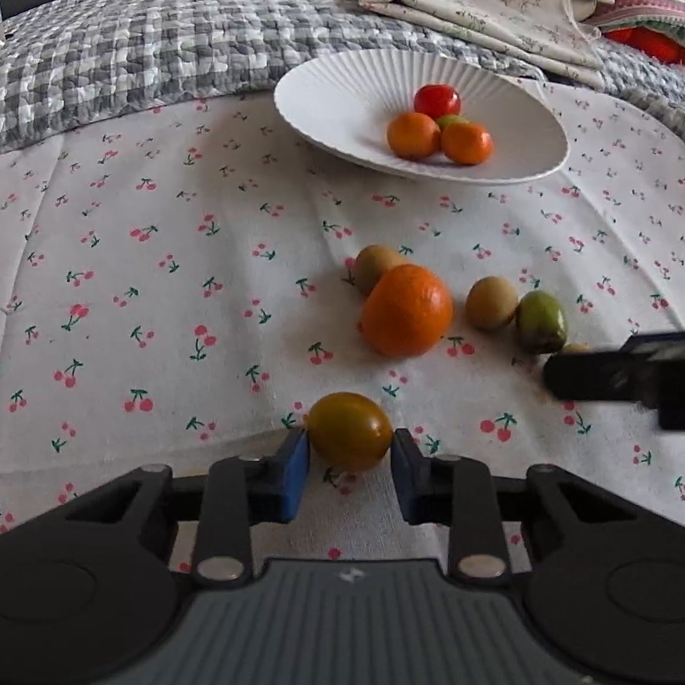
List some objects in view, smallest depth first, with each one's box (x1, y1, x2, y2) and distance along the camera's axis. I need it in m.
green olive tomato: [305, 392, 393, 473]; 0.142 m
small beige potato: [465, 276, 519, 331]; 0.209 m
small beige potato: [353, 244, 408, 296]; 0.215 m
small orange tomato: [441, 122, 494, 166]; 0.266 m
small orange tomato: [386, 112, 440, 160]; 0.275 m
red cherry tomato: [414, 84, 461, 120]; 0.304 m
white plate: [274, 49, 569, 185]; 0.316 m

